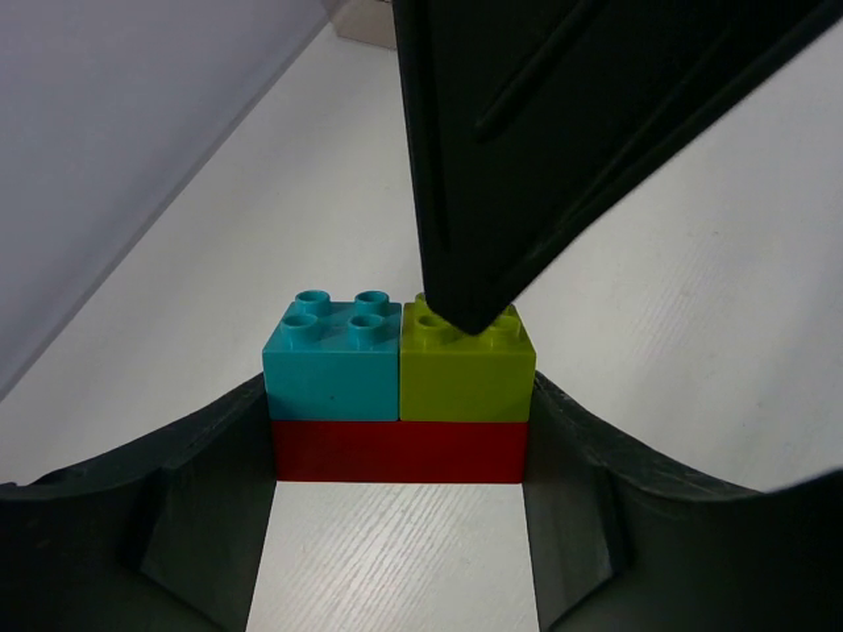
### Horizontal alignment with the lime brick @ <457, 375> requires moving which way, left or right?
Right

